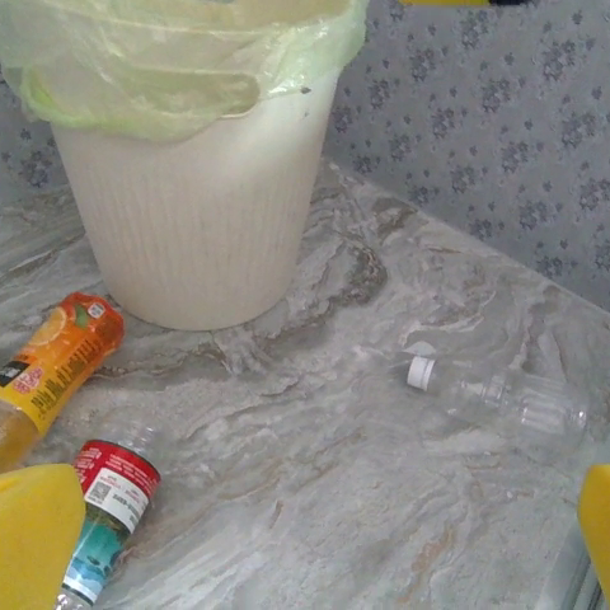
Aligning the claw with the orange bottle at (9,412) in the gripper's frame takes 9.4 inches left and 6.3 inches down.
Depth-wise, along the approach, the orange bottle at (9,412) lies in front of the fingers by 8.9 inches.
